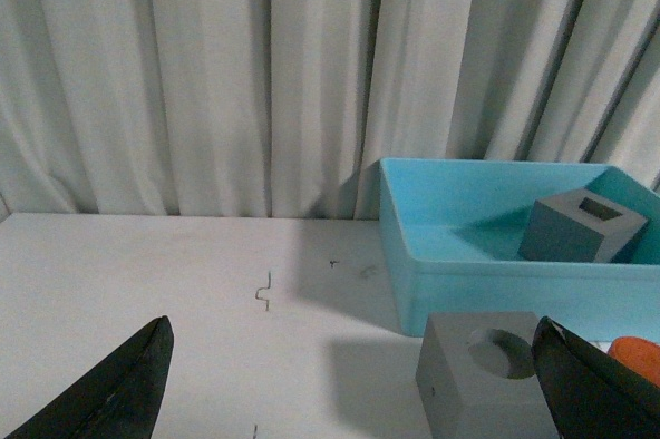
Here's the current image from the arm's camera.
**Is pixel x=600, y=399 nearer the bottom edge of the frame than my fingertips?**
yes

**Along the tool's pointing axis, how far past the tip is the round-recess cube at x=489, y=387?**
13.1 centimeters

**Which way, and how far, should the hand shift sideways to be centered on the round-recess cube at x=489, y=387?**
12.0 centimeters to the right

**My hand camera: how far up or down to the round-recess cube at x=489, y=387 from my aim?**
17.8 centimeters down

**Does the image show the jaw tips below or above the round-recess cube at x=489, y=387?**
above

